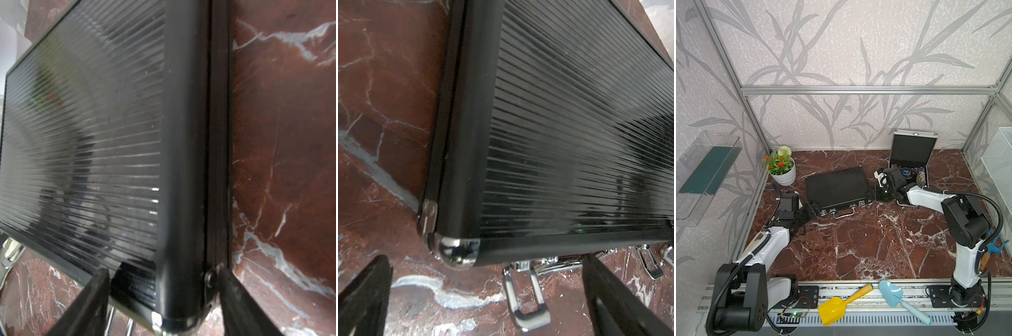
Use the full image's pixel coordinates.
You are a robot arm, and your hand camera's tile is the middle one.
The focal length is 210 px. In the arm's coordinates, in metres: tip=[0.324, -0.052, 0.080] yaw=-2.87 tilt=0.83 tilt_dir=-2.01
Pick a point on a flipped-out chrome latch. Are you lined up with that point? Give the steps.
Flipped-out chrome latch: pixel (526, 299)
Going straight down, the gripper lands at: (492, 263)
Gap right in the picture: about 0.083 m
Gap up in the picture: about -0.066 m
Picture right, in the arm's axes = (cos(yaw), sin(yaw)) = (cos(-2.87), sin(-2.87)) = (-0.963, -0.268)
Picture up, in the arm's axes = (-sin(yaw), cos(yaw)) = (0.268, -0.963)
Move = gap right * picture right + gap up * picture up = 0.083 * (-0.963, -0.268) + (-0.066) * (0.268, -0.963) = (-0.098, 0.041) m
Target = tip + move = (0.324, -0.052) + (-0.098, 0.041) = (0.226, -0.011) m
Length of the move = sqrt((-0.098)^2 + 0.041^2) = 0.106 m
Lined up (within 0.02 m)? 0.106 >= 0.02, so no
